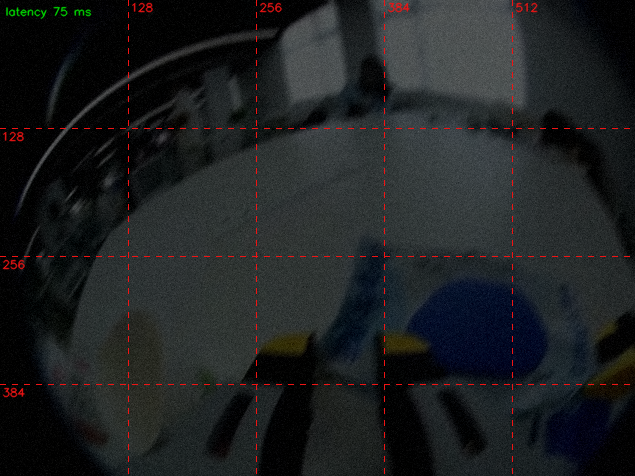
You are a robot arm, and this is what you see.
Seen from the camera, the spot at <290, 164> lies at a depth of 44.3 centimetres.
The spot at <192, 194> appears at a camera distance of 42.4 centimetres.
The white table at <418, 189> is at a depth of 27.9 centimetres.
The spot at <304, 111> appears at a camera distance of 260.2 centimetres.
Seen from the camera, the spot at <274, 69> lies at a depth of 309.1 centimetres.
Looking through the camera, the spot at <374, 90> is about 137.1 centimetres away.
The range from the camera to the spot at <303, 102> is 322.7 centimetres.
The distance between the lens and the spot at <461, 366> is 9.3 centimetres.
